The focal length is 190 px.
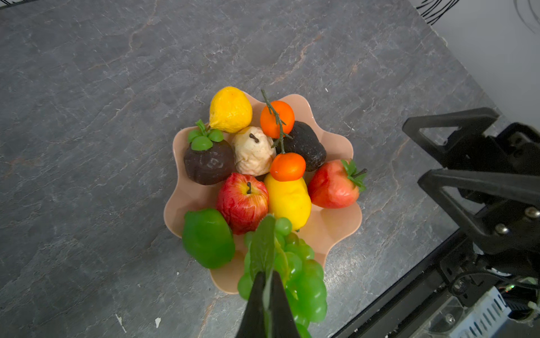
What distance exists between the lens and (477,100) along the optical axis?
0.412 m

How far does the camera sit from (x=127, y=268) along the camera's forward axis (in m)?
0.256

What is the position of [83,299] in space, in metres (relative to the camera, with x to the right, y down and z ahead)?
(-0.238, 0.153, 0.242)

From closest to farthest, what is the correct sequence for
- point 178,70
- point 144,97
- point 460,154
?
point 460,154 → point 144,97 → point 178,70

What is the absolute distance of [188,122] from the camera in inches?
12.68

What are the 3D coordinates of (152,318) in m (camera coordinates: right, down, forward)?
(-0.151, 0.177, 0.245)

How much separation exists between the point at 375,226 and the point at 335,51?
1.112 feet

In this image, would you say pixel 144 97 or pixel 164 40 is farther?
pixel 164 40

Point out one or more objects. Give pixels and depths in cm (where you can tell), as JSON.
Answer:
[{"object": "lime", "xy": [208, 237], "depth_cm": 19.2}, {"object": "grapes", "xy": [306, 281]}, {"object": "apple", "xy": [242, 201], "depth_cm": 21.6}]

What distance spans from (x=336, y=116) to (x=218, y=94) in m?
0.231

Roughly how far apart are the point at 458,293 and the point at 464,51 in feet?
1.709

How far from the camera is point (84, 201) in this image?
0.890 ft

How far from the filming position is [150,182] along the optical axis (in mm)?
289

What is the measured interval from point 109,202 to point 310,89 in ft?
1.250

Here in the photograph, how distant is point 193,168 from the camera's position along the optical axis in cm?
21.6

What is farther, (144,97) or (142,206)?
(144,97)

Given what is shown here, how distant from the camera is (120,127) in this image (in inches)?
12.05

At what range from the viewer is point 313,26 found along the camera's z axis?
41.3cm
